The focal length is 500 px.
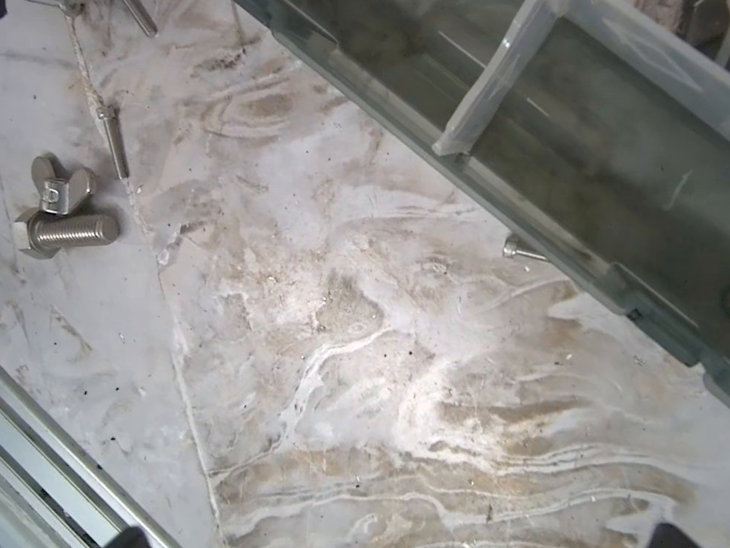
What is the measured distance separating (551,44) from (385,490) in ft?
0.683

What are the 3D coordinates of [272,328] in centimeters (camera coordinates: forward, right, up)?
(26.3, -4.7, -2.6)

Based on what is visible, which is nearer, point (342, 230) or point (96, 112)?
point (342, 230)

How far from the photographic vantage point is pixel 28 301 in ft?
1.055

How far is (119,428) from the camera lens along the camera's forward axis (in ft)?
1.023

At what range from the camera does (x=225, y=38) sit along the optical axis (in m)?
0.247

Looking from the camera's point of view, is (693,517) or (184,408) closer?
(693,517)

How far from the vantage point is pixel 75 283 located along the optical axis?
1.003 feet

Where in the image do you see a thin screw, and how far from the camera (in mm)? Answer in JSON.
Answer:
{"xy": [115, 139], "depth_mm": 275}

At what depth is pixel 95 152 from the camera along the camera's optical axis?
0.285 meters

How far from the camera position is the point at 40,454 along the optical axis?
0.341m

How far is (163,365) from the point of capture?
0.292 meters

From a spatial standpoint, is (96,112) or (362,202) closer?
(362,202)

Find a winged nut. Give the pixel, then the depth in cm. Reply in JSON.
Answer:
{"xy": [55, 193], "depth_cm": 27.9}

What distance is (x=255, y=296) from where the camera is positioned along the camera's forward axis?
26.4 cm

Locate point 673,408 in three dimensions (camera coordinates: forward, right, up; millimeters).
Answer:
(201, 130, -53)

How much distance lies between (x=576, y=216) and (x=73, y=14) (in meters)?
0.272

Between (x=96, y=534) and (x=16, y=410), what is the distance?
0.091 m

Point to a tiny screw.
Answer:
(515, 248)

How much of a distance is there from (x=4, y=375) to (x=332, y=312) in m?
0.238
